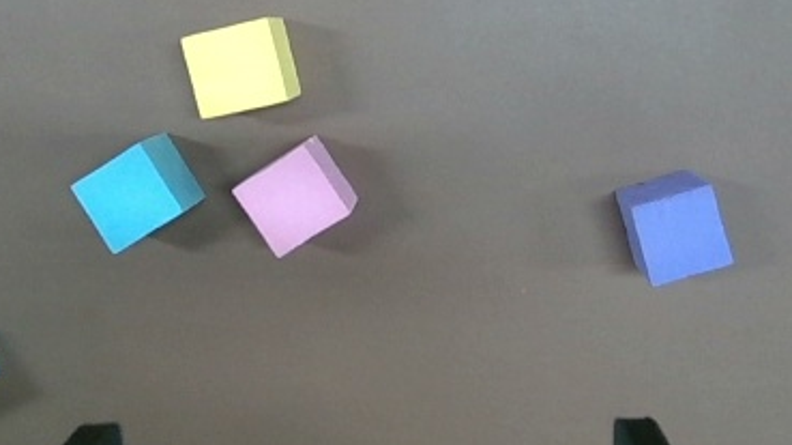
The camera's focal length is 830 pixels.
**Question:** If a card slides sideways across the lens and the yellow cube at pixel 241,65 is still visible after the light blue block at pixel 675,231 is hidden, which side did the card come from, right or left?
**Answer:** Right.

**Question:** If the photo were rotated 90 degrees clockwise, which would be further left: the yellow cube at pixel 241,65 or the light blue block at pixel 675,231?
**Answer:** The light blue block.

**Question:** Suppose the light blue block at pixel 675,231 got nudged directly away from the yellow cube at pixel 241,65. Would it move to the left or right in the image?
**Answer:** Right.

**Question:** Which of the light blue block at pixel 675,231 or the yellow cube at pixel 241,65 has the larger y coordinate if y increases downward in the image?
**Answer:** The light blue block.

